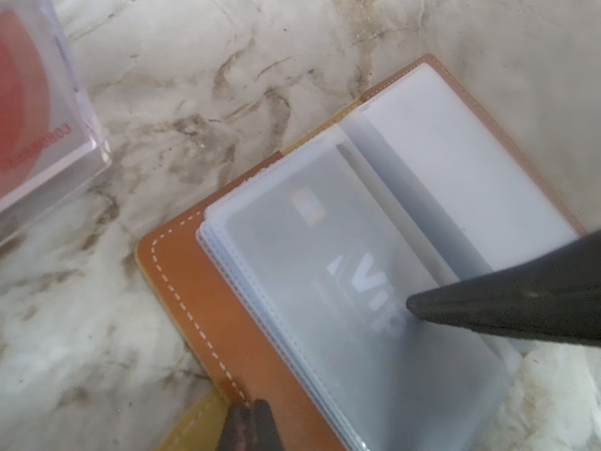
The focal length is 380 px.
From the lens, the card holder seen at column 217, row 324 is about 0.103 meters away.
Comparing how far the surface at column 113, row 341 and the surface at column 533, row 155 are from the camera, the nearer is the surface at column 113, row 341.
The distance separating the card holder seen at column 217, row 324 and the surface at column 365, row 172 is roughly 0.068 meters.
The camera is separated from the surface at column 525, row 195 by 0.157 meters.
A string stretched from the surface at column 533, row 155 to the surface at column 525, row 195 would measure 0.046 meters.
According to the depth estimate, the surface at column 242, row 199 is 0.113 meters from the camera.
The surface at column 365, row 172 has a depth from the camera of 0.133 meters.
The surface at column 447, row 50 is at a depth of 0.194 meters.
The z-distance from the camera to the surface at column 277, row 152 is 0.134 meters.
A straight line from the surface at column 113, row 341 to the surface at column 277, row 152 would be 0.077 meters long.
